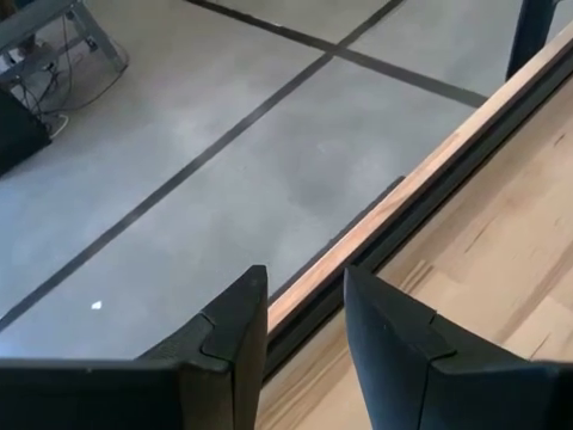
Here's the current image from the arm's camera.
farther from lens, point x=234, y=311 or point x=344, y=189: point x=344, y=189
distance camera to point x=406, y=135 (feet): 5.1
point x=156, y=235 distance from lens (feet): 5.3
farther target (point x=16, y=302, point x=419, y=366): point x=16, y=302
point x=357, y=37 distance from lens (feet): 6.6
